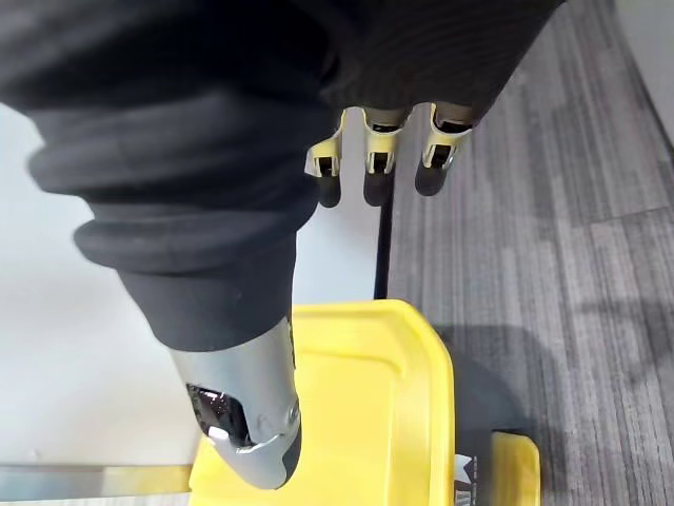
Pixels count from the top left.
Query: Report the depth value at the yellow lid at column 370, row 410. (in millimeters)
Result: 281
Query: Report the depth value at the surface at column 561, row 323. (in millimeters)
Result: 563
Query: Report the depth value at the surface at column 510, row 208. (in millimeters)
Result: 705
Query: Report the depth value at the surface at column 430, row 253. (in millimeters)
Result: 804
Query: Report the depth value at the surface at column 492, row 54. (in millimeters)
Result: 63
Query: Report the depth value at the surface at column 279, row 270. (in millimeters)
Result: 60
